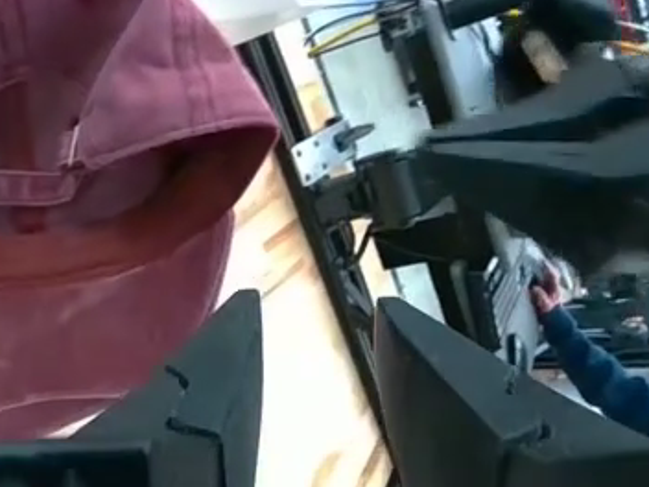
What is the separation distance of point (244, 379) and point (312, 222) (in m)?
0.69

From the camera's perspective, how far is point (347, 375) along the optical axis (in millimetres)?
789

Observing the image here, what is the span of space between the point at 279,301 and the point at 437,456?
623 mm

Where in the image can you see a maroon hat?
(28,118)

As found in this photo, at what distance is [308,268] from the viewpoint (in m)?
0.77

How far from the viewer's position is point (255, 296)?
106 mm

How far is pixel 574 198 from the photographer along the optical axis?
0.22 meters

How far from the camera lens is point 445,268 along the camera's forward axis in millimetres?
1154

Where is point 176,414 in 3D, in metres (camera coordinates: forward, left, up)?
(0.063, 0.016, -0.018)

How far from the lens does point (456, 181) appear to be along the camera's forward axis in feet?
0.77

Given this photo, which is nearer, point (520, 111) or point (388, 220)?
point (520, 111)

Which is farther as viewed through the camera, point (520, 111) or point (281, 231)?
point (281, 231)

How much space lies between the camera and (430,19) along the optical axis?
1.15 meters

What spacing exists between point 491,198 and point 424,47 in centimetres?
103.1

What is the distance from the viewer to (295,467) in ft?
2.11

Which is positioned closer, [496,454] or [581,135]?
[496,454]

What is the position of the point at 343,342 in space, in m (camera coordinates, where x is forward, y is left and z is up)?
(0.807, -0.023, -0.131)

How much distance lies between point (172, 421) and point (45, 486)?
2.7 cm
